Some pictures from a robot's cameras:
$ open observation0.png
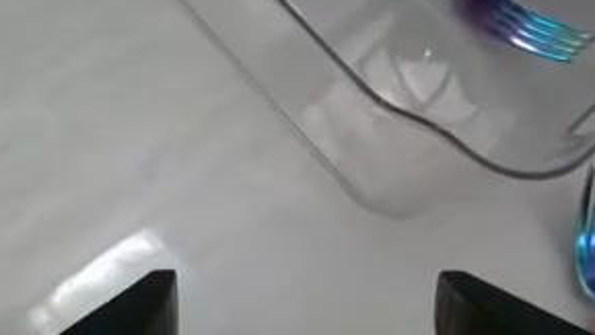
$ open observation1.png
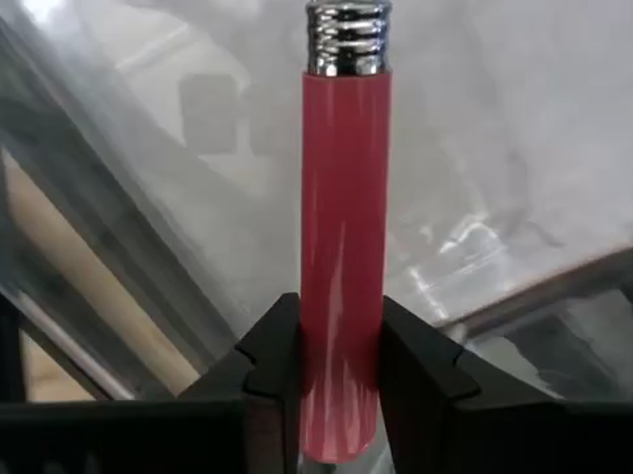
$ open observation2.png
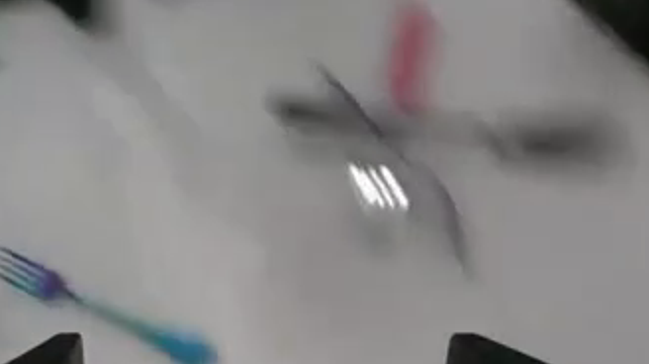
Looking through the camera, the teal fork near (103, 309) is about 44 cm away.
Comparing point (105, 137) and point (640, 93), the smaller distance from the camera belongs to point (640, 93).
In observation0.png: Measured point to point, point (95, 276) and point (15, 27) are 13 cm apart.
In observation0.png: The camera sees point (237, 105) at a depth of 33 cm.
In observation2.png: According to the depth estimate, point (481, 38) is 50 cm from the camera.
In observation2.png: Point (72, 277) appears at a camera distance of 46 cm.
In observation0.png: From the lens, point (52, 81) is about 31 cm away.
